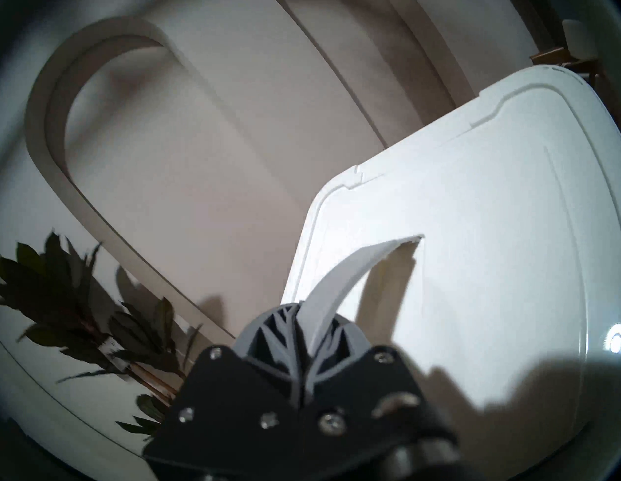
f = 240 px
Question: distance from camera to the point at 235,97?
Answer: 95.2 centimetres

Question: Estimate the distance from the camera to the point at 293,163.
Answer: 108.1 centimetres

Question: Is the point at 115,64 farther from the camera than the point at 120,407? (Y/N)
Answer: N

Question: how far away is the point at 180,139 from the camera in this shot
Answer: 107.9 centimetres

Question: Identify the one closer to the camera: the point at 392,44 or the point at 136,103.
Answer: the point at 136,103

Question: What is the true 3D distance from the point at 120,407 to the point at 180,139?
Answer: 167.8 centimetres

